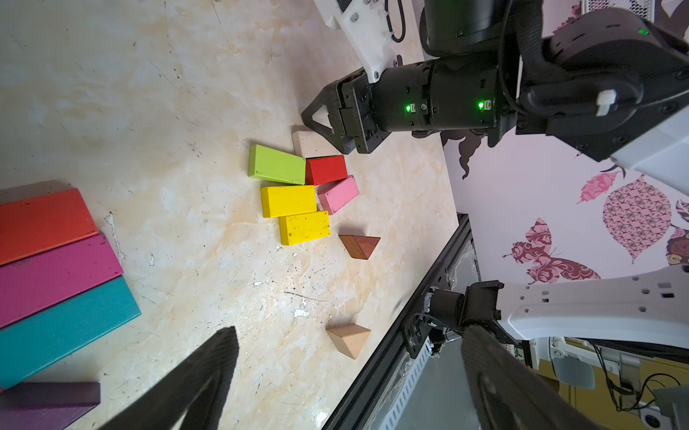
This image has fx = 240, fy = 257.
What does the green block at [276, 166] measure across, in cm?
roughly 3 cm

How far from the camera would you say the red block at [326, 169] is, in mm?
roughly 301 mm

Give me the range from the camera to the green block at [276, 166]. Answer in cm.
roughly 25 cm

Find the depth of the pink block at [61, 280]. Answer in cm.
roughly 14 cm

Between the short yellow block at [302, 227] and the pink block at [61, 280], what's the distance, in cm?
roughly 18 cm

